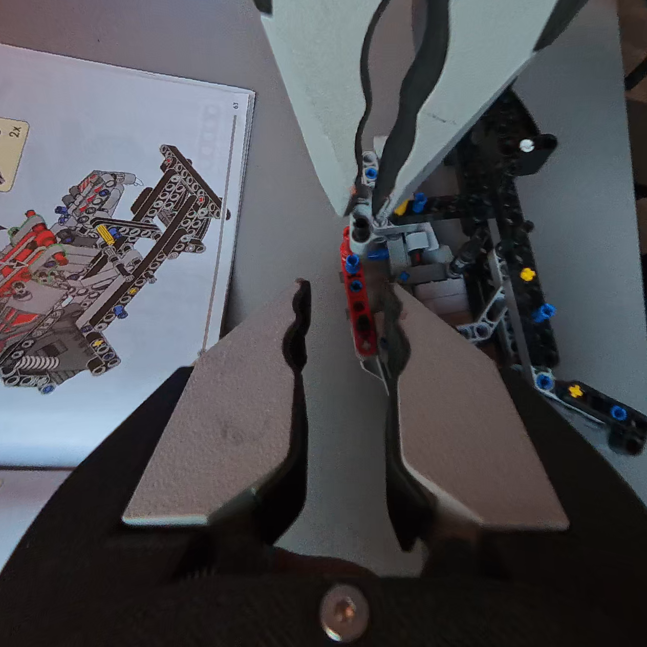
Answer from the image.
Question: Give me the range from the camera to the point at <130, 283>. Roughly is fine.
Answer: 18 centimeters

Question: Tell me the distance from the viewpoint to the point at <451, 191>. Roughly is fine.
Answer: 23 centimeters

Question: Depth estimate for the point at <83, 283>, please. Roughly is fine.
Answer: 18 centimeters

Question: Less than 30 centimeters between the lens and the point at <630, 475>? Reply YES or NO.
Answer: YES

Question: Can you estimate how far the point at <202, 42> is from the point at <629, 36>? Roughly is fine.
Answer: 192 centimeters

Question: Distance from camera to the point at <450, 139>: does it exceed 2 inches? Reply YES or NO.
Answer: YES

